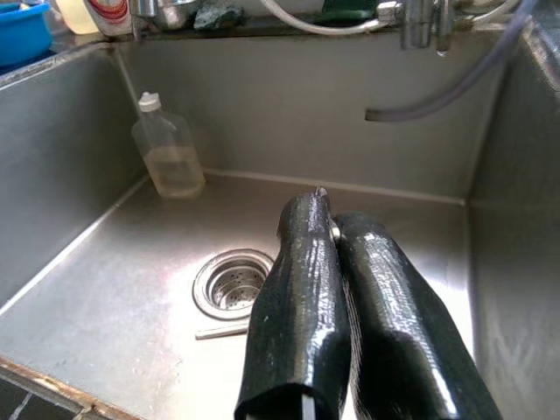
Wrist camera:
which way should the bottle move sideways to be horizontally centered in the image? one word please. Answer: Right
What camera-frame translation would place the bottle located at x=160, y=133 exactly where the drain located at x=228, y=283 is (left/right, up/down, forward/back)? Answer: 10.8 cm to the right / 20.5 cm down / 6.2 cm back
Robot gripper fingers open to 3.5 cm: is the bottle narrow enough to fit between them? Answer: No
